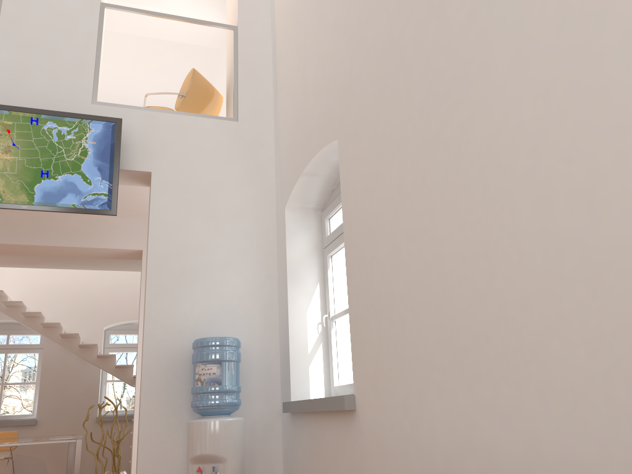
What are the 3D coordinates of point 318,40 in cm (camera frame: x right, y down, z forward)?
(2, -148, 413)

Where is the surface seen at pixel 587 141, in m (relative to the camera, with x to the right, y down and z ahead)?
(0.79, -0.28, 1.60)

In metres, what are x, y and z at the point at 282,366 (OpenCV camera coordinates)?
(-0.28, 1.09, 4.59)

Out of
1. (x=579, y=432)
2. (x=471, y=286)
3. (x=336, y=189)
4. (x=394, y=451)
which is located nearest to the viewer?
(x=579, y=432)

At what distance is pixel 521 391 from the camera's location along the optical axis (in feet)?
5.92

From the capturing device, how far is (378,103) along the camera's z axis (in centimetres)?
302

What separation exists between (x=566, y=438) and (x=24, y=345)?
1051 centimetres

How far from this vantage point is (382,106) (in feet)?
9.73

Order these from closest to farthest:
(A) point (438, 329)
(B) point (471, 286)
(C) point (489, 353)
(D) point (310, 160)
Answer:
(C) point (489, 353) → (B) point (471, 286) → (A) point (438, 329) → (D) point (310, 160)

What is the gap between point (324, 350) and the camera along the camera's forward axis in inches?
177

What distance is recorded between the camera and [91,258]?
871 centimetres

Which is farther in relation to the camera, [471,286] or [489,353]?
[471,286]

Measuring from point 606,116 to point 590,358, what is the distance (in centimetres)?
68

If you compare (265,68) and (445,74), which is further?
(265,68)

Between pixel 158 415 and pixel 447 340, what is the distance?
9.28 ft

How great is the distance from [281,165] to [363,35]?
188 cm

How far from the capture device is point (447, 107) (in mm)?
2336

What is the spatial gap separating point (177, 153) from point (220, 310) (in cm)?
147

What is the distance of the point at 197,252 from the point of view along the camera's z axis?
473cm

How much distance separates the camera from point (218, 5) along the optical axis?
829 cm

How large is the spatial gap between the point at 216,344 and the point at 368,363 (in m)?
1.56

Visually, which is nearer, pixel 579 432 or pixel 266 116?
pixel 579 432

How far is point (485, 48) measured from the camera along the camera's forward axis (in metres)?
2.10
